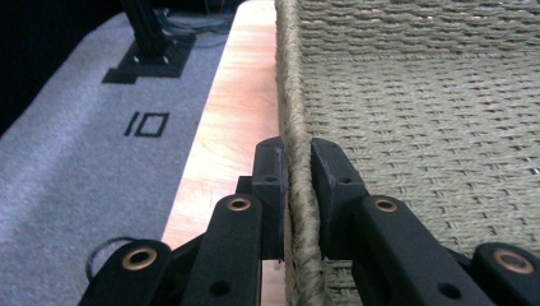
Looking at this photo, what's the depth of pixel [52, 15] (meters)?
Estimated at 1.223 m.
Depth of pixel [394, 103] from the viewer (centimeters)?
Looks like 24.0 cm.
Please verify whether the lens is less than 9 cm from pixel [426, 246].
Yes.
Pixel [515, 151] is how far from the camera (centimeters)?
20.6 cm from the camera.
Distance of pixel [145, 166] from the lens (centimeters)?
Estimated at 98.3 cm.
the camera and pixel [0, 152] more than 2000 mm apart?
No.
